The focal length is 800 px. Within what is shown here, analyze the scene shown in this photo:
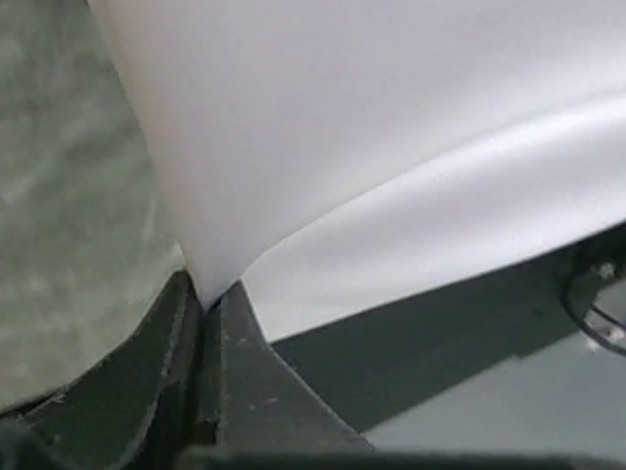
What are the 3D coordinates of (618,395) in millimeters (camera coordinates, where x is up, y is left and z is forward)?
(-139, -265, 730)

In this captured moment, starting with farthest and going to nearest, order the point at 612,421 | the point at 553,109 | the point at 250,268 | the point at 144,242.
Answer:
the point at 612,421 → the point at 144,242 → the point at 553,109 → the point at 250,268

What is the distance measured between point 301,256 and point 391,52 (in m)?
0.055

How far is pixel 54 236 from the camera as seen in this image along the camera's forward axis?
253 millimetres

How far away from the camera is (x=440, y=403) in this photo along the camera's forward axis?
50.5cm

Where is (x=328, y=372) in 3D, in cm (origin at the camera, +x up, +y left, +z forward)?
(-6.8, -0.7, 40.0)

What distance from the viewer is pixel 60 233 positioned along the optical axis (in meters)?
0.254

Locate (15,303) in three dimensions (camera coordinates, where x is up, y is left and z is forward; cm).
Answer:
(-2.3, 9.9, 25.9)

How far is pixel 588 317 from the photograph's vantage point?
0.543 meters

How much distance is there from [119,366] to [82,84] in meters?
0.150

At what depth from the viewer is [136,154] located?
0.254 m

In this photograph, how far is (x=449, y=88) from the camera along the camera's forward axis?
18.8cm

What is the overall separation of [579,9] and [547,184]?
51 mm

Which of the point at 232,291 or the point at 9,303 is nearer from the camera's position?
the point at 232,291

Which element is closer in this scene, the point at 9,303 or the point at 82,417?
the point at 82,417

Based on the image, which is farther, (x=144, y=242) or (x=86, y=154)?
(x=144, y=242)

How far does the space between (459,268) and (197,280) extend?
78 mm

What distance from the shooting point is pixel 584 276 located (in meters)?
0.497

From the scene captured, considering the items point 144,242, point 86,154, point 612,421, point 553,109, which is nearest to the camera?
point 553,109

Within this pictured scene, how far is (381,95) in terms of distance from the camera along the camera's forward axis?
181 millimetres

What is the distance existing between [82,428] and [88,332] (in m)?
0.220

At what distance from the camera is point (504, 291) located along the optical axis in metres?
0.467

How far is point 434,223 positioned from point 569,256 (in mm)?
334
